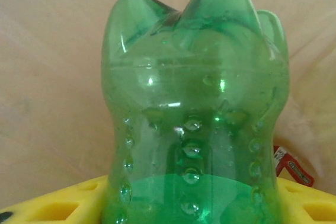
Looking at the wrist camera feed, what's the up/down separation between the green bottle at (192, 121) and the gripper's pointing line? In centimetres, please. Tell me briefly. It's 3.9 cm up.
